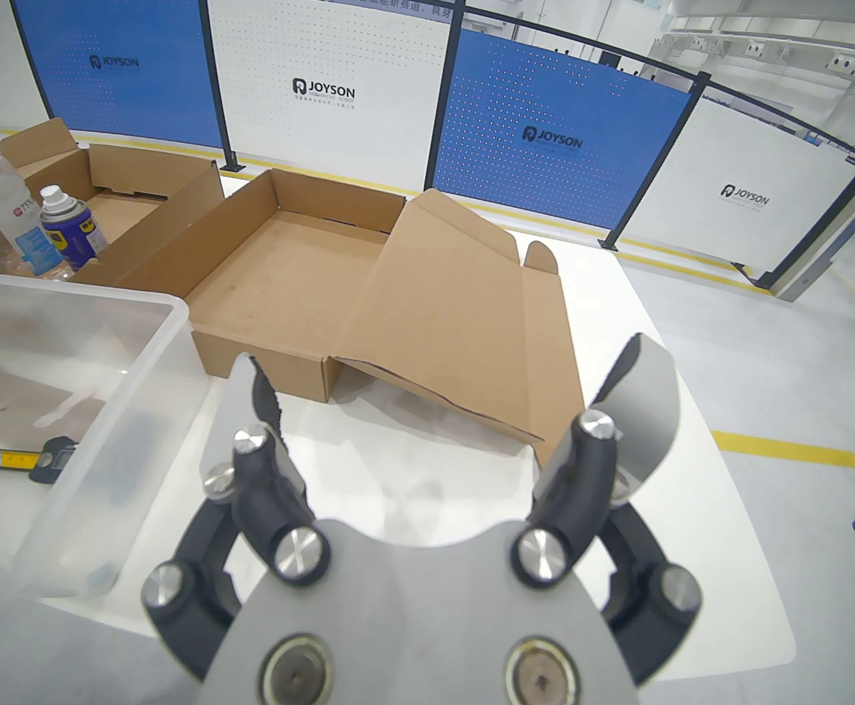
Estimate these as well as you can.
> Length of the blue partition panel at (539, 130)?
That's around 1.410 m.
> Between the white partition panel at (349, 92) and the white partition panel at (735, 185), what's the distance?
Around 2.678 m.
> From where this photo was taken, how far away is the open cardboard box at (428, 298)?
It's 0.355 m away.
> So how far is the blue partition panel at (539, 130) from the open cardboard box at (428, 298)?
Approximately 2.247 m.
